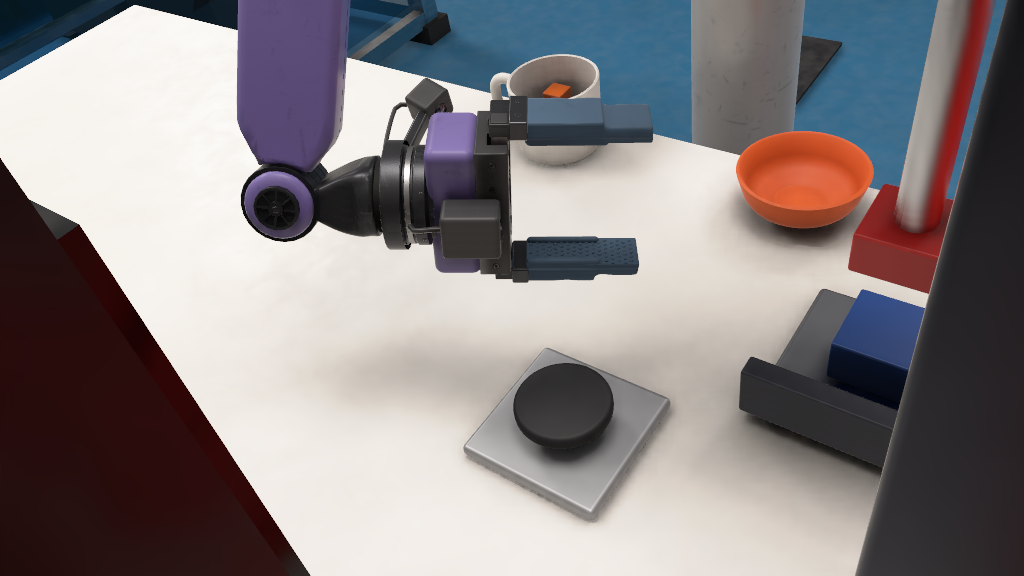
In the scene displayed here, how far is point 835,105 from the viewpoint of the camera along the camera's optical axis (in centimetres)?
212.8

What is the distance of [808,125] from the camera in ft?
6.844

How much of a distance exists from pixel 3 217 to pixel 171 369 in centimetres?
7.9

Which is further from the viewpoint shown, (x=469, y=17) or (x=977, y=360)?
(x=469, y=17)

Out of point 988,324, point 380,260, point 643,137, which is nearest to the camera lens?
point 988,324

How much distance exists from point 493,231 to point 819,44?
6.890 feet

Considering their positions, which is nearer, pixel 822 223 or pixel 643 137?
pixel 643 137

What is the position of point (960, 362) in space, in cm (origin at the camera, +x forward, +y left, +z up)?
(26.5, -14.0, -2.3)

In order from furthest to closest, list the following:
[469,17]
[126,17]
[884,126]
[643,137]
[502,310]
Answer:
[469,17] > [884,126] > [126,17] > [502,310] > [643,137]

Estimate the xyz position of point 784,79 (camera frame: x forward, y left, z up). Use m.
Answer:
(0.901, -0.290, 0.222)

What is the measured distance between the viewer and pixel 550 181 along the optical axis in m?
0.825

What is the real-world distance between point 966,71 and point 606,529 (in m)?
0.339

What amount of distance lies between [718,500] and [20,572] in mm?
498

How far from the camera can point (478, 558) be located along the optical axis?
1.801 ft

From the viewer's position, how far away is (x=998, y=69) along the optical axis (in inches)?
7.96

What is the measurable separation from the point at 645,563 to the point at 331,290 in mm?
377

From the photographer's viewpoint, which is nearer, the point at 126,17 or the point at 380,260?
the point at 380,260

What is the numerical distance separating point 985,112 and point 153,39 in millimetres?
1215

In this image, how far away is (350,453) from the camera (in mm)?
626

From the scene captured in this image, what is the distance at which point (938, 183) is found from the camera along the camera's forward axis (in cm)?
40.6

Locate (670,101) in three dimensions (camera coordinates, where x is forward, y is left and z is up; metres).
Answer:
(2.253, -0.422, 0.496)

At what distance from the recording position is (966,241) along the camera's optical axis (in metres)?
0.236

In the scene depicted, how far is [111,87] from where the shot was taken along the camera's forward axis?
3.661ft
